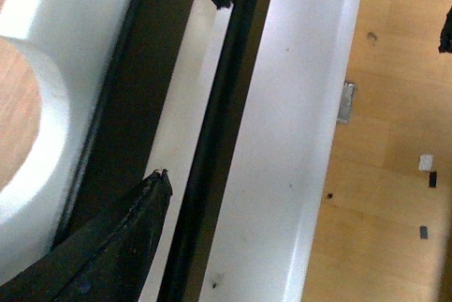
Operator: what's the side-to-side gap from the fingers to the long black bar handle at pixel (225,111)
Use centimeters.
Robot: 2.3 cm to the left
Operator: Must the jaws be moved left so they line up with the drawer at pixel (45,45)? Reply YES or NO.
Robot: YES
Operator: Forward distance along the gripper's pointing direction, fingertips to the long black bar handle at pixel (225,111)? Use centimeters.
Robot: around 0.6 cm
